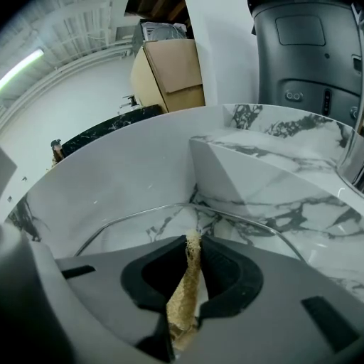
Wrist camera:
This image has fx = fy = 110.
Camera distance of point 193,259? In inches, please. Answer: 3.7 in.
From the sink basin at 264,164, how far is point 236,182? In inches, please. Answer: 1.6 in.
How far away does the sink basin at 264,164 sit from the point where this was shot? In inches, please. Answer: 2.9 in.
